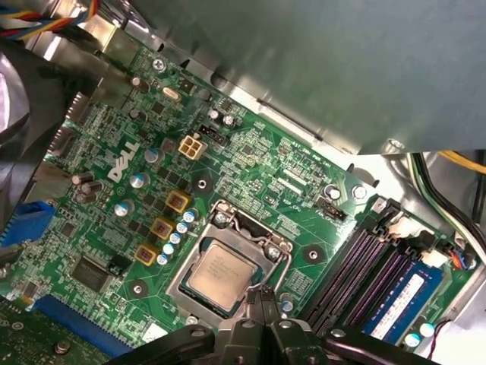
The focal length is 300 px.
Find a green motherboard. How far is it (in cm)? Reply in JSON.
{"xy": [254, 167], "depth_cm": 17.1}
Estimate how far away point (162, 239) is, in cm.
17.7
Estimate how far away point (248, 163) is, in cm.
17.1
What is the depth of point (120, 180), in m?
0.18
